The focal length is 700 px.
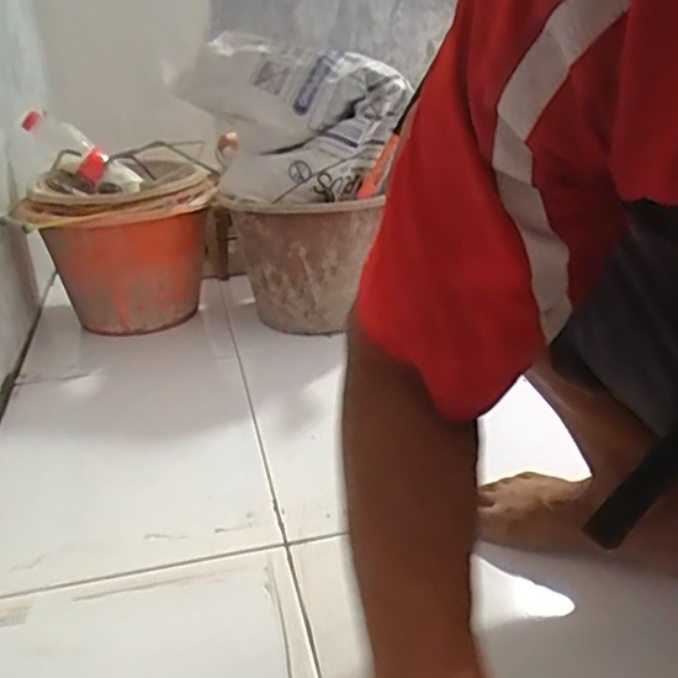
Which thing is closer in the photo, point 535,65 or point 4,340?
point 535,65

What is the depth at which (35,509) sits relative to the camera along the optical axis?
0.67m

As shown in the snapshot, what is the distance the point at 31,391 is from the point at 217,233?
0.46m

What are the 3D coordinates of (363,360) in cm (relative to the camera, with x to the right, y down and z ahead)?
(1.4, 1.3, 41.6)

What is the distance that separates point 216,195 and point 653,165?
87.2 centimetres

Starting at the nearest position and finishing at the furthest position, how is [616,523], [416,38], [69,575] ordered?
[616,523]
[69,575]
[416,38]

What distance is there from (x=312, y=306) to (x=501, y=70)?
2.517 ft

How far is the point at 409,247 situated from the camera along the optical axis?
0.35 meters

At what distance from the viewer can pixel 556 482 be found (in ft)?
2.08

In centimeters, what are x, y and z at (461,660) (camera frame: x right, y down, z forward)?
(5.8, 15.1, 32.9)

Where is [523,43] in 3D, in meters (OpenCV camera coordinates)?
(0.064, -0.103, 0.243)

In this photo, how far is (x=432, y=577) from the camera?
346 millimetres

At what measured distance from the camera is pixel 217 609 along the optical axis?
570 millimetres

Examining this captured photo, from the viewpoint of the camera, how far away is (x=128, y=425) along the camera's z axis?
0.84 meters

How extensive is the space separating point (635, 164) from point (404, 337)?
153mm

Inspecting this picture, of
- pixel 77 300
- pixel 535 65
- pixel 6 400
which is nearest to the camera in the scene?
pixel 535 65

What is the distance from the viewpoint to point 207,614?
56.6cm

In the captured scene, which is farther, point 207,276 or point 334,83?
point 207,276

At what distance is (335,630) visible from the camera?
0.55 m

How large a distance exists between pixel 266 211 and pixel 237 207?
7.5cm

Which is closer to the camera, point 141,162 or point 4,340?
point 4,340

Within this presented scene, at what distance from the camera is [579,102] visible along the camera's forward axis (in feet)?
0.80

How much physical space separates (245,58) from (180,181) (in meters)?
0.20
